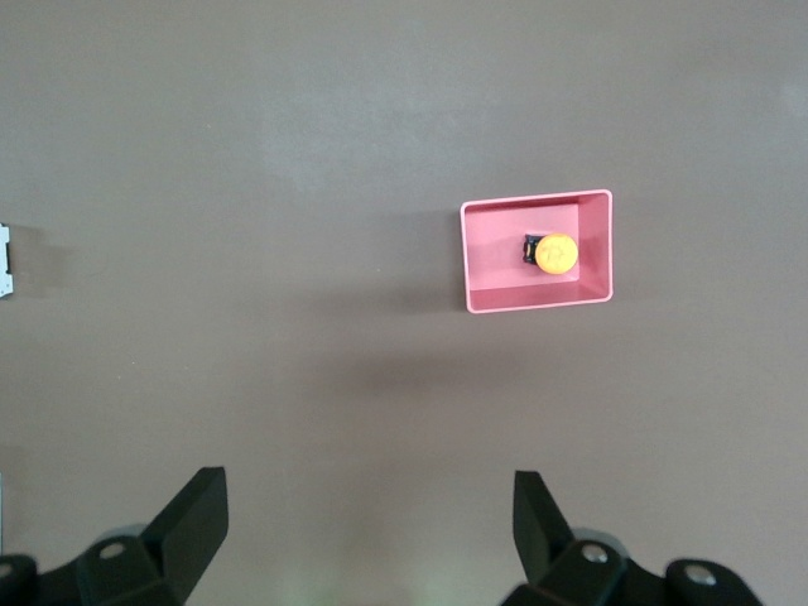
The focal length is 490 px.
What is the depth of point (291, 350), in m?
0.56
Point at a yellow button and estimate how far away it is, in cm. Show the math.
Location: (557, 249)
Edge pixels: (535, 254), (577, 254)
Apparent size = 577 - 535 = 42 px
True size ≈ 3.9 cm
Distance = focal length × true size / apparent size = 490 × 3.9 / 42 = 45.5 cm
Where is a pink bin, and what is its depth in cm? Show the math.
Location: (500, 283)
Edge pixels: (465, 258), (612, 244)
Apparent size = √((612 - 465)² + (258 - 244)²) = 148 px
True size ≈ 15.0 cm
Distance = focal length × true size / apparent size = 490 × 15.0 / 148 = 49.7 cm
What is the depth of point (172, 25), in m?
0.49
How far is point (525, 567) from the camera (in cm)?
13.2
